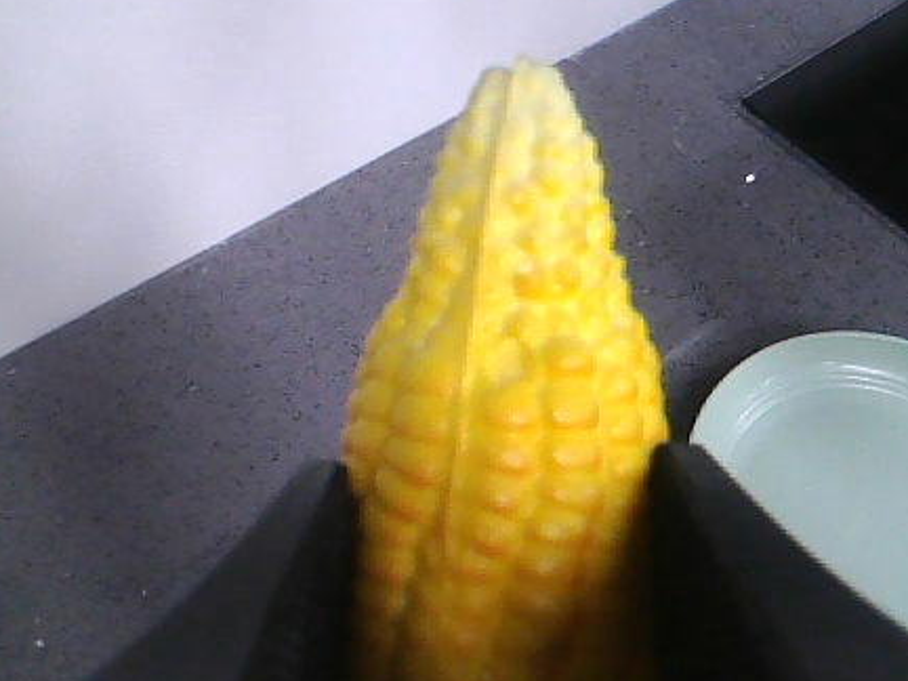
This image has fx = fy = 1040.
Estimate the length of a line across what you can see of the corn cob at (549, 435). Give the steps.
True size ≈ 3.5 cm
Opposite edges: (345, 435), (665, 435)
Size in pixels = 665 − 345 = 320 px
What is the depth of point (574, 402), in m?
0.10
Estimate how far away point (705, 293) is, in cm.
59.3
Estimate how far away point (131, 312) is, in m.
0.56
